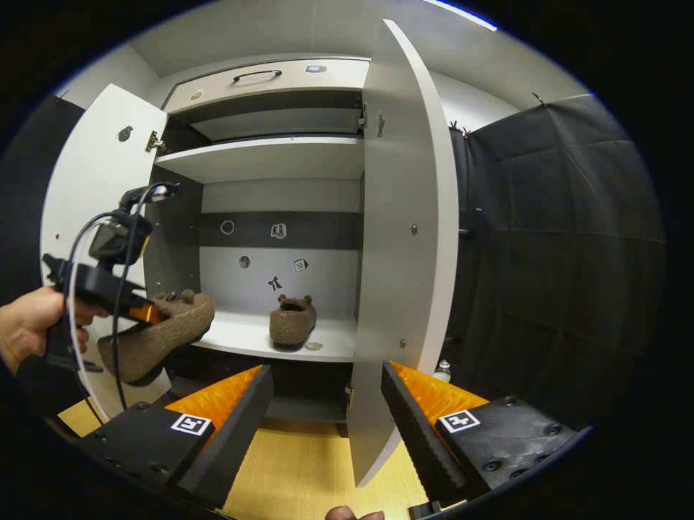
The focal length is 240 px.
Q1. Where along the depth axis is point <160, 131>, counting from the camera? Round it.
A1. 31 centimetres.

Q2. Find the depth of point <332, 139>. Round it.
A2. 38 centimetres or so.

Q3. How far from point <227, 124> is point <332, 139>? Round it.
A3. The distance is about 36 centimetres.

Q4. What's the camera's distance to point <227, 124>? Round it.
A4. It's roughly 47 centimetres from the lens.

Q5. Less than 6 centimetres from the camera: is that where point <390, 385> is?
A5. No

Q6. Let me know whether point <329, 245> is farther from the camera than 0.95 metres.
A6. No

